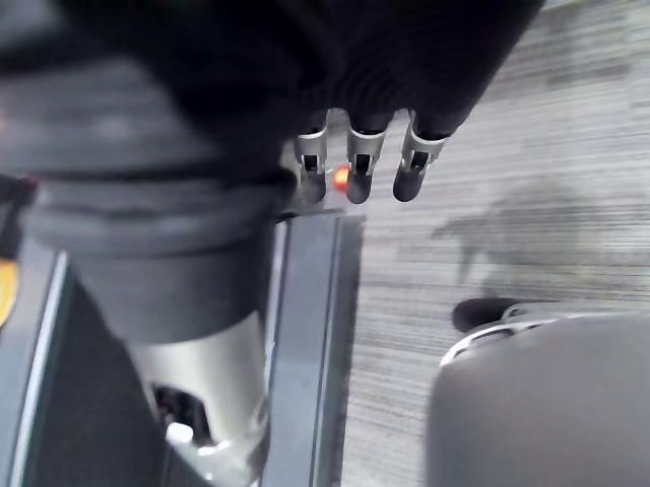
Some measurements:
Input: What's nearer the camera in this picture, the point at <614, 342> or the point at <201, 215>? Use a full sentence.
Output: Depth-wise, of the point at <614, 342> and the point at <201, 215>, the nearer is the point at <201, 215>.
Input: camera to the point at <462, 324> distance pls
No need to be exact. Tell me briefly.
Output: The depth of the point at <462, 324> is 536 mm.
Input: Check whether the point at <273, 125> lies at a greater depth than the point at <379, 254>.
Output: No.
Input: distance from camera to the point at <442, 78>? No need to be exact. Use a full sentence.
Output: The z-distance from the camera to the point at <442, 78> is 69 mm.
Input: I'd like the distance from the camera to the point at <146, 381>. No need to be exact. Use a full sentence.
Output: The distance between the camera and the point at <146, 381> comes out to 65 mm.
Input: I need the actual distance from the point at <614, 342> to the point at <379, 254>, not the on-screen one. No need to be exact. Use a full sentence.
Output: Taking depth into account, the point at <614, 342> and the point at <379, 254> are 505 mm apart.
